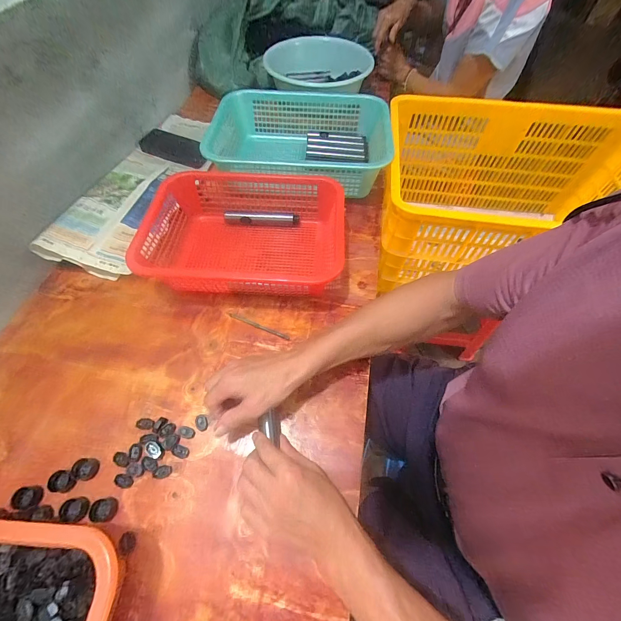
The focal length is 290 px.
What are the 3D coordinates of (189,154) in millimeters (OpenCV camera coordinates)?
(-291, -377, 703)

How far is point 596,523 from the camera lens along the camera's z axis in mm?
185

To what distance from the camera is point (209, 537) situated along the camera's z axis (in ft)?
1.132

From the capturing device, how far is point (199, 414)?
41.3 centimetres

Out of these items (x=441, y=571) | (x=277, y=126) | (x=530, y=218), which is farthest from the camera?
(x=530, y=218)

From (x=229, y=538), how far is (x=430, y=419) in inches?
14.03

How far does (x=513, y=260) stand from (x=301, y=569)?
413 mm

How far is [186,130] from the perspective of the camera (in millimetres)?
763

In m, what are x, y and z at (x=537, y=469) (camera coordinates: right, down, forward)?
(0.181, 0.127, 0.232)

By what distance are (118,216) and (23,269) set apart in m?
0.178

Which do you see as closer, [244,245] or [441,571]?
[441,571]

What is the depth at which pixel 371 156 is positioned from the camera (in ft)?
2.462

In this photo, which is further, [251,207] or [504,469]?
[251,207]

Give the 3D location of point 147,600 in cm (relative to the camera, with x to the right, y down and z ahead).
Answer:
(-17.8, 31.7, 31.8)

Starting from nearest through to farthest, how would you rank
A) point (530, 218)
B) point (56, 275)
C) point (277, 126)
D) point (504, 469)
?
point (504, 469) < point (56, 275) < point (277, 126) < point (530, 218)

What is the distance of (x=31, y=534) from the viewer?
0.911 feet

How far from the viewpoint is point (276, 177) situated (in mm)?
555

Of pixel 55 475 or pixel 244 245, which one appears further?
pixel 244 245

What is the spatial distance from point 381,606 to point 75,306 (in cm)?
59.7

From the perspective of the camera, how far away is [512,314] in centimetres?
29.9

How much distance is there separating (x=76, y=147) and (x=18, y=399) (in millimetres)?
464

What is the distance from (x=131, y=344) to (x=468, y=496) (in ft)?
1.664

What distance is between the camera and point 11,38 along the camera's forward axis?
42.6 cm
